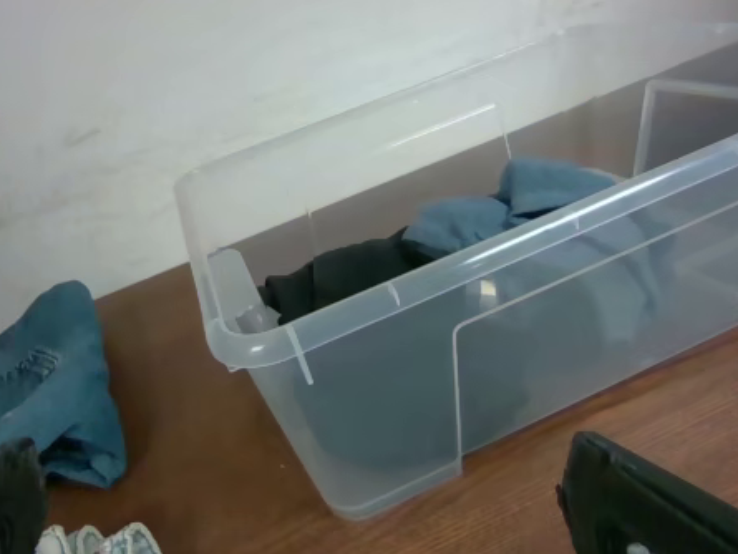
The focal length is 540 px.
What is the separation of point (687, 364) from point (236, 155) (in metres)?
0.328

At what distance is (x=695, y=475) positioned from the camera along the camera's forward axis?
0.882 ft

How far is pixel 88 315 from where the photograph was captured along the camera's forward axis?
44.9 centimetres

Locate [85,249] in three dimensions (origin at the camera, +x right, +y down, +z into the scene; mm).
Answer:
(-312, -30, 561)

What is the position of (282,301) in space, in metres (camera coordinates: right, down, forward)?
(-0.063, 0.017, 0.386)

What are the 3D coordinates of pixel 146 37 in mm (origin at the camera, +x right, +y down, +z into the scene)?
(-218, -235, 503)

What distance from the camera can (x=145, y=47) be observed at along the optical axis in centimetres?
50.6

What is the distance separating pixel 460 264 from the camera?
214mm

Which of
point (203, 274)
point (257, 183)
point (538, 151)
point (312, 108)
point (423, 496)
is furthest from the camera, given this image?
point (312, 108)

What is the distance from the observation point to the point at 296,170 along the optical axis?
43.6 centimetres

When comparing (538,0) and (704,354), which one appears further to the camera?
(538,0)

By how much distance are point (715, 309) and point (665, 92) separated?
19.9 cm

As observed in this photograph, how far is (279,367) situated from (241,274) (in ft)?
0.376

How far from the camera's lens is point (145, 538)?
25.8 cm

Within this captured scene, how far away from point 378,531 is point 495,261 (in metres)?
0.153

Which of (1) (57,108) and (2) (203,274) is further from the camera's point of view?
(1) (57,108)

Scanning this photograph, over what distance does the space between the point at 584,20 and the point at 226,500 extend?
681 millimetres

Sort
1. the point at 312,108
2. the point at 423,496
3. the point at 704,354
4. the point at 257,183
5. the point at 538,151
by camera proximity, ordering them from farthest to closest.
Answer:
the point at 312,108 > the point at 538,151 > the point at 257,183 > the point at 704,354 > the point at 423,496

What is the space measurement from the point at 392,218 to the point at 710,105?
247 mm

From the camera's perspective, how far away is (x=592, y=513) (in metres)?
0.091

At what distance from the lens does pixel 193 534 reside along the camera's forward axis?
293 millimetres

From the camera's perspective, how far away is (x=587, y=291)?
0.261 m

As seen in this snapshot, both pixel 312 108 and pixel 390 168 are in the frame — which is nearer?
pixel 390 168
